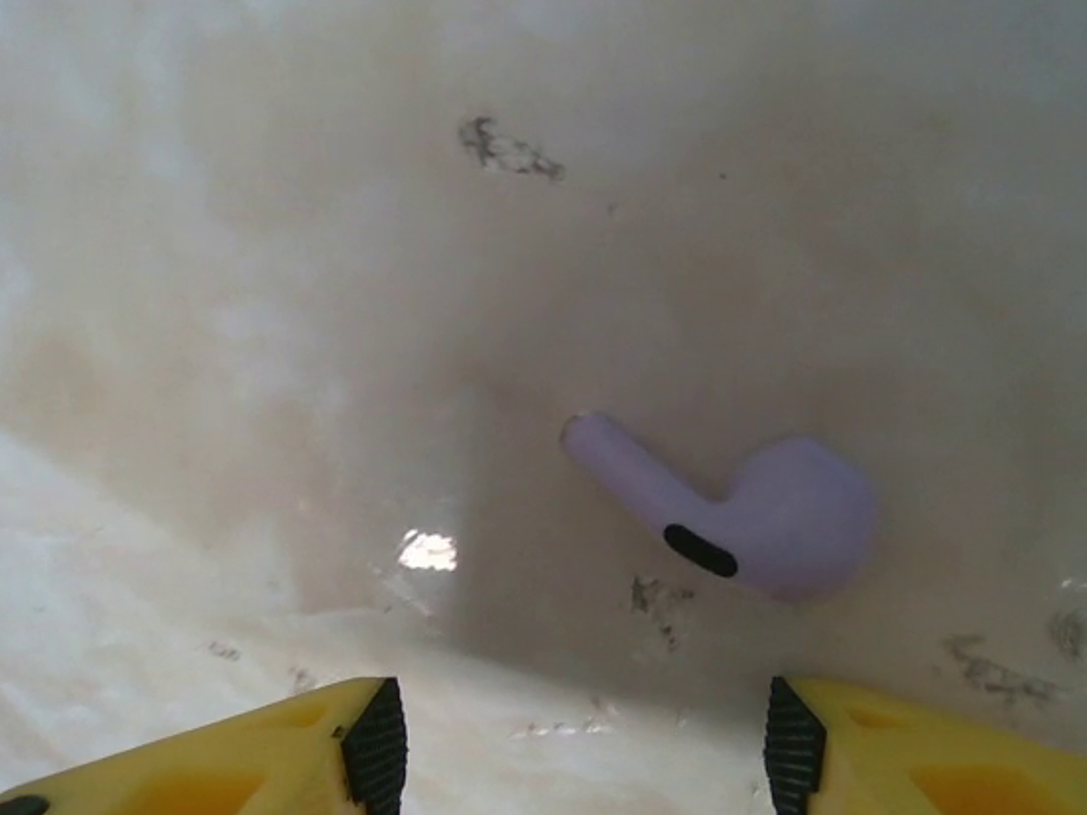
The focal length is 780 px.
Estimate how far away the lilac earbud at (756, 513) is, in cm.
8.5
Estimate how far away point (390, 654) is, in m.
0.106
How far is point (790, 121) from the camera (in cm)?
7.4
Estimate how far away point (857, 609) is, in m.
0.086
